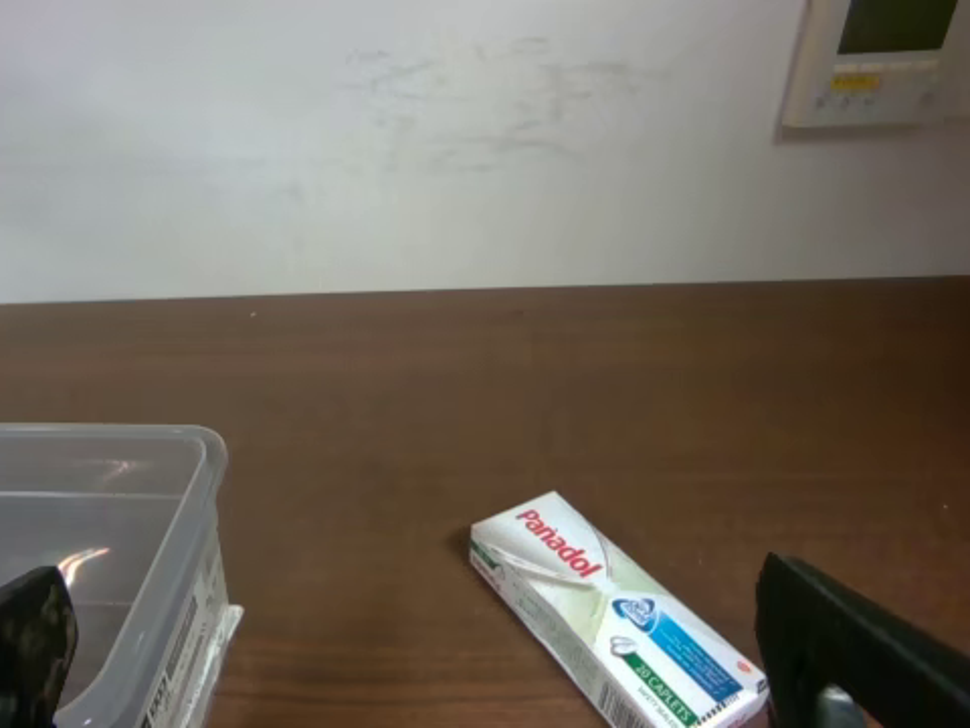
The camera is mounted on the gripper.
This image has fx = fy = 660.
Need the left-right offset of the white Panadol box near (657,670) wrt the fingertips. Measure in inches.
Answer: Right: 3.8 in.
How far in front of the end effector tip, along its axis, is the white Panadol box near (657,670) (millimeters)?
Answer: 98 mm.
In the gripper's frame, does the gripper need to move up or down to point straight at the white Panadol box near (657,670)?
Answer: Down.
